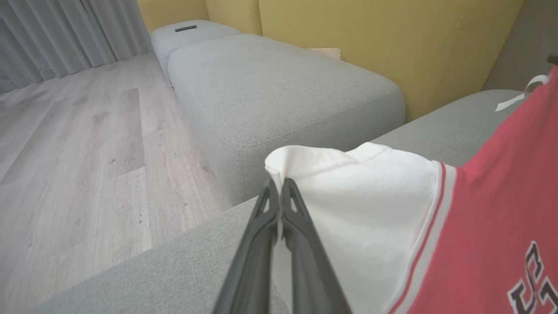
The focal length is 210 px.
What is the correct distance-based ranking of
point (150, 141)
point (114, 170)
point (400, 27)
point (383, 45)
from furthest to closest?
point (150, 141) > point (114, 170) > point (383, 45) > point (400, 27)

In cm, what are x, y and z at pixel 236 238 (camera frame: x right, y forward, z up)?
(-5.2, 25.6, -8.8)

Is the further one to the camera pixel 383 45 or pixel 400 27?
pixel 383 45

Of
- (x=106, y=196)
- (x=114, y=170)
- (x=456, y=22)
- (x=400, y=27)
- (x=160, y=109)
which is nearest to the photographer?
(x=456, y=22)

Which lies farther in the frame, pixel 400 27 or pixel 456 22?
pixel 400 27

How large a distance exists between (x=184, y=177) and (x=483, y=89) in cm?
116.9

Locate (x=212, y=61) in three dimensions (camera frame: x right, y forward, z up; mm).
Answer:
(-267, 843, 420)

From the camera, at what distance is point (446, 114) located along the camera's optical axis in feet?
1.415

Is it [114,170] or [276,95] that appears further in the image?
[114,170]

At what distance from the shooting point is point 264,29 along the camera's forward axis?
129.8 cm

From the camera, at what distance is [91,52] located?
2.548 m

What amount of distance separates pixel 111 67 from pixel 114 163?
2.248m

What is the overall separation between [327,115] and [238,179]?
26.2 centimetres

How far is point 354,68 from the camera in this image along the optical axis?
693 millimetres

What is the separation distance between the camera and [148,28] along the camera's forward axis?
2.138 m

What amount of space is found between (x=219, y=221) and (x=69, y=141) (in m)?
1.518

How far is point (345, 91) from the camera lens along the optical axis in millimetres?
562

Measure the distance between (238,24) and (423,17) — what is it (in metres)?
1.396

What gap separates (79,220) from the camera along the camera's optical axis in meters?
0.773

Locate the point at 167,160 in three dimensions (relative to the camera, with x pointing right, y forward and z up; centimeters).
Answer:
(-52.8, 99.8, 2.6)

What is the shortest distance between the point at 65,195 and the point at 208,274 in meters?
1.073

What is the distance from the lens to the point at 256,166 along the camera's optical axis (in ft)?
1.527

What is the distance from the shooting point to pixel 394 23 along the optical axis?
60.4 centimetres
